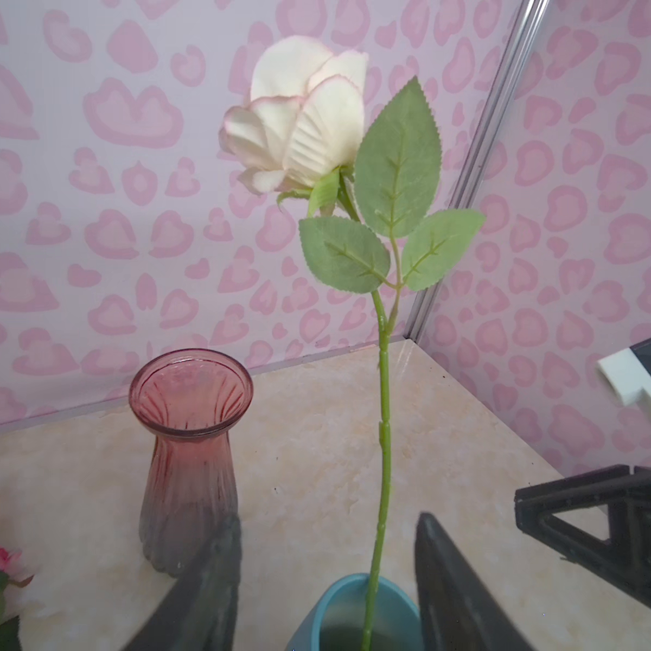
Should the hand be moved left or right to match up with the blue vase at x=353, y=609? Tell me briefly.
Looks like right.
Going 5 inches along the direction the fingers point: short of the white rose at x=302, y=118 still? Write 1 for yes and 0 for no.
0
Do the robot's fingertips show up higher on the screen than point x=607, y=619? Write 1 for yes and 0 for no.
1.
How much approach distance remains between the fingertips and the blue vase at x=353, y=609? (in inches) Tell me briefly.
2.5 inches in the pointing direction.
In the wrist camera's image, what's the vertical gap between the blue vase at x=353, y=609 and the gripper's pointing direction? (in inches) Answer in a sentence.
Moving 6.2 inches down aligns it.
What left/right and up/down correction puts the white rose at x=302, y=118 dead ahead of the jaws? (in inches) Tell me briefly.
Approximately 0.3 inches to the left and 3.6 inches up.
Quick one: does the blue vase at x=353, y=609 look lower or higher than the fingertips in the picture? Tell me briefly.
In the picture, the blue vase at x=353, y=609 appears lower than the fingertips.
